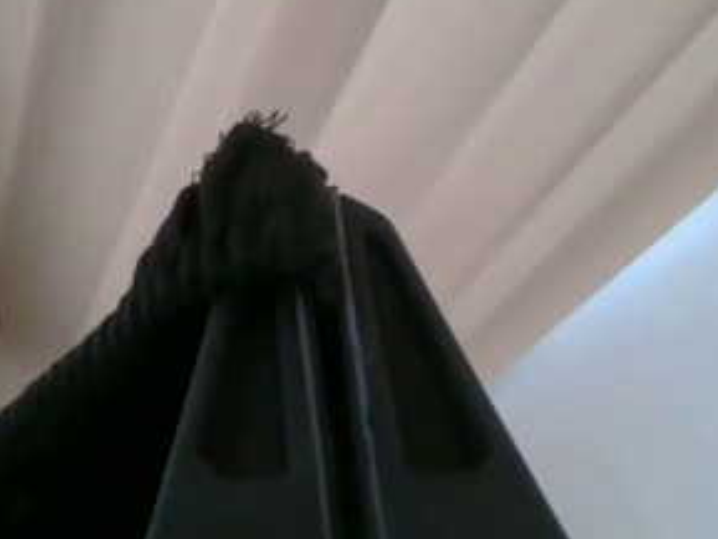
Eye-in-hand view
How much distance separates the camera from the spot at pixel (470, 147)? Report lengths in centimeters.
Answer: About 89.8 centimeters.
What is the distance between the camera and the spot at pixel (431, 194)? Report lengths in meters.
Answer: About 0.957 meters.
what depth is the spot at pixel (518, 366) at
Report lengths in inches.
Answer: About 58.8 inches.
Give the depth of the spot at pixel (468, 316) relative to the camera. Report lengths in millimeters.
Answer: About 1276 millimeters.
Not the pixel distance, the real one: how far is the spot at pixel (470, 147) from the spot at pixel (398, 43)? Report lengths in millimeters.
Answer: About 204 millimeters.
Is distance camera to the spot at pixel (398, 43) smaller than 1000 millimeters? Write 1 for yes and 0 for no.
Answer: 1
